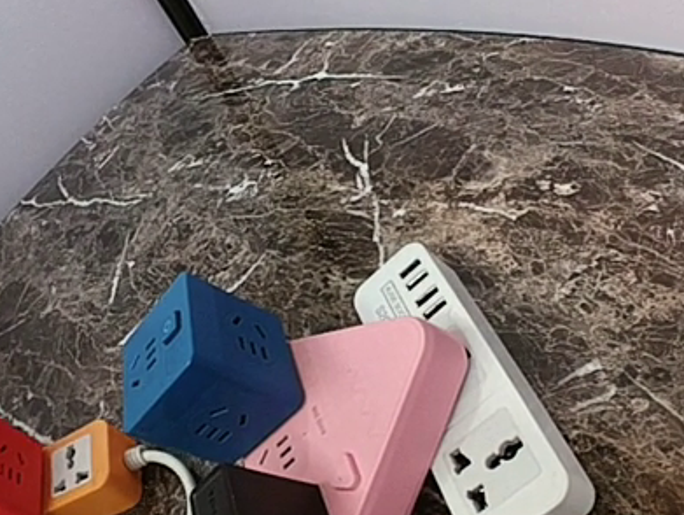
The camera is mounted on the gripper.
How far does the camera sit from the spot at pixel (284,41)?
a) 109.8 centimeters
b) 42.3 centimeters
c) 26.3 centimeters
d) 68.2 centimeters
d
Report the depth value at the spot at pixel (207,221).
a) 213.6 centimeters
b) 48.1 centimeters
c) 101.4 centimeters
b
How far from the camera would you say the spot at pixel (558,372) is?
a) 16.0 centimeters
b) 79.8 centimeters
c) 46.6 centimeters
d) 27.3 centimeters
d
quick q: the spot at pixel (674,121) farther from cam than the spot at pixel (188,109)?
a) No
b) Yes
a
What's the distance from my viewpoint to the spot at pixel (476,507)?
a) 34.6 centimeters
b) 21.7 centimeters
b
distance camera the spot at pixel (342,260)
a) 38.5 centimeters
b) 11.5 centimeters
c) 21.1 centimeters
d) 70.5 centimeters
a
What is the direct line distance between the spot at pixel (284,41) and the spot at pixel (674,121)?
a) 46.7 centimeters
b) 31.8 centimeters
a
